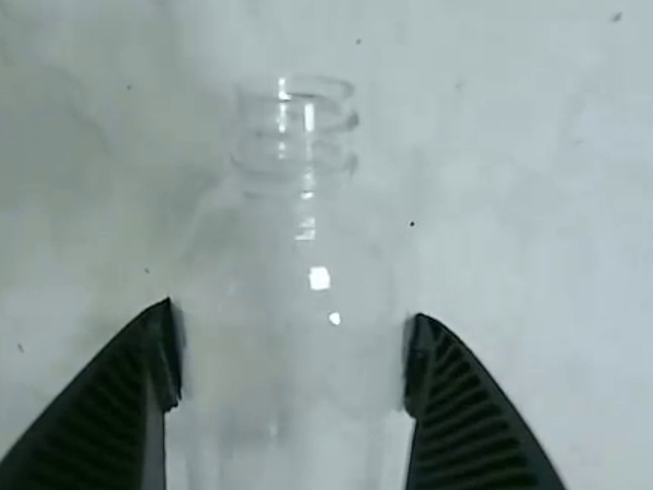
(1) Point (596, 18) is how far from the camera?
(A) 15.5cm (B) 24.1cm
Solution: A
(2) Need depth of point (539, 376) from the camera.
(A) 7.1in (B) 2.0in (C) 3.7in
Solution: A
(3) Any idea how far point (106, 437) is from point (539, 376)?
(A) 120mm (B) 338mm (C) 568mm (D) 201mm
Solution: A
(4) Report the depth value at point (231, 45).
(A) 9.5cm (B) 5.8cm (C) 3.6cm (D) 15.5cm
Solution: D
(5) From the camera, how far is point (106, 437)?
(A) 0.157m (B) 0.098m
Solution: B
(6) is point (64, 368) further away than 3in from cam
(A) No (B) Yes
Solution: B
